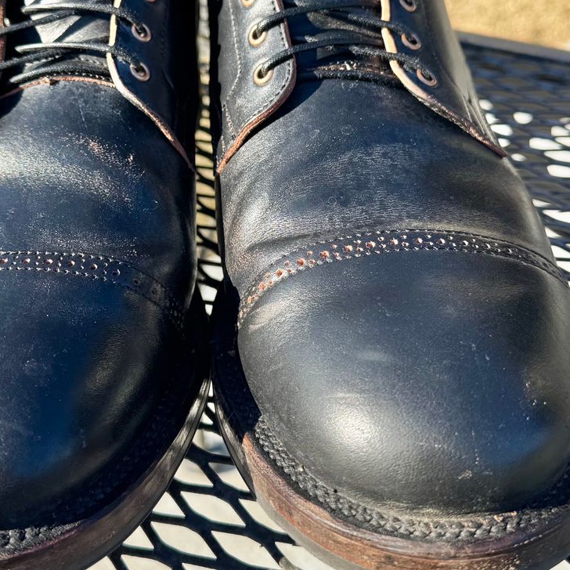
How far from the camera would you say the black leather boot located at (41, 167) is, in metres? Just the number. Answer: 0.368
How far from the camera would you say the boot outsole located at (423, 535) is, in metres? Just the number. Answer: 0.305
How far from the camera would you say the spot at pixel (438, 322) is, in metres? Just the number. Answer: 0.317
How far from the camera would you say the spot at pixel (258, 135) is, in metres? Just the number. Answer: 0.391
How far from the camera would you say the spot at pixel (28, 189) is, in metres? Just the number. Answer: 0.361
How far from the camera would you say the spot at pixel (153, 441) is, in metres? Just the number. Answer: 0.328
